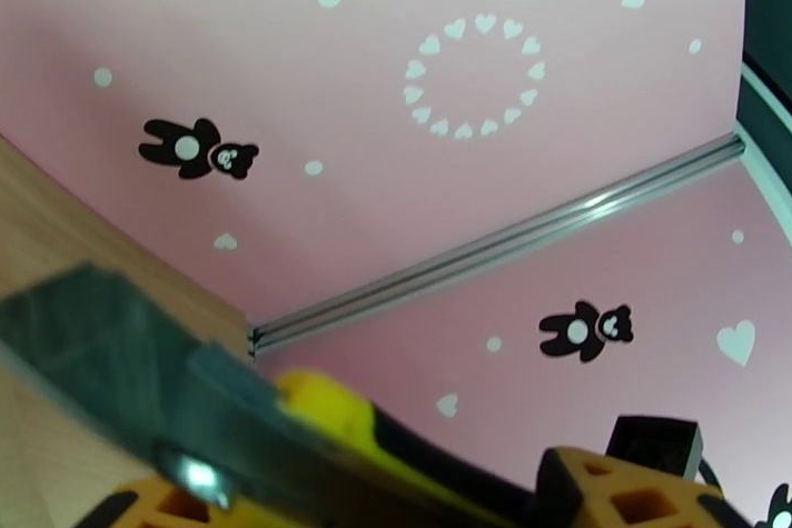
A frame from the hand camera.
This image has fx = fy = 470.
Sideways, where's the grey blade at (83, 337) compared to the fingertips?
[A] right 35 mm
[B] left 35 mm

B

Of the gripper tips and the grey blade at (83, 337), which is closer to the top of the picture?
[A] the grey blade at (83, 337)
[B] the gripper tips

A

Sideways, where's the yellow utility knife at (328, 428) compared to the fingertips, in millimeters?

left 13 mm

